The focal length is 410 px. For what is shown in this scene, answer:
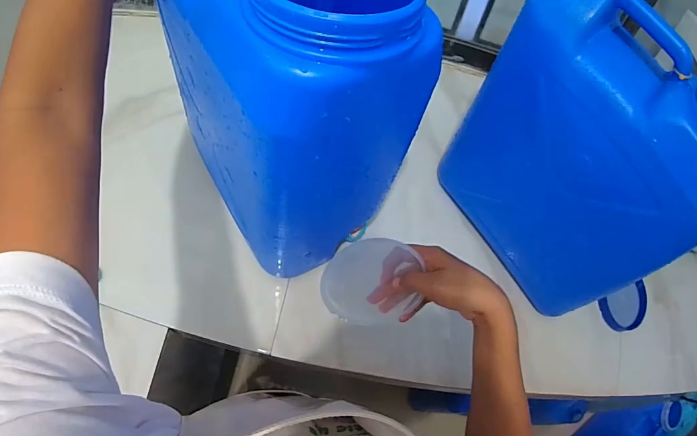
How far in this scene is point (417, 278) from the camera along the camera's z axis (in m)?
0.40

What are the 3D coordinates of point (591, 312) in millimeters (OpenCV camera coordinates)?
(422, 164, 604)

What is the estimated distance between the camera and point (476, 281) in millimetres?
389

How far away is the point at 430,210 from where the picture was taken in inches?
25.50

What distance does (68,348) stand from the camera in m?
0.14

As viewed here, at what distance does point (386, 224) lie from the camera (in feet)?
2.06

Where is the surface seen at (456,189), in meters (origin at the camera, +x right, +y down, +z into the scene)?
(0.170, -0.043, 0.628)

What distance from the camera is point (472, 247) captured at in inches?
24.62

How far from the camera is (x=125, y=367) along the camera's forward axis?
47.3 centimetres

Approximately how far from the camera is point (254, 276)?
563 millimetres

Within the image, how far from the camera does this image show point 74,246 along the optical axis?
0.546 ft
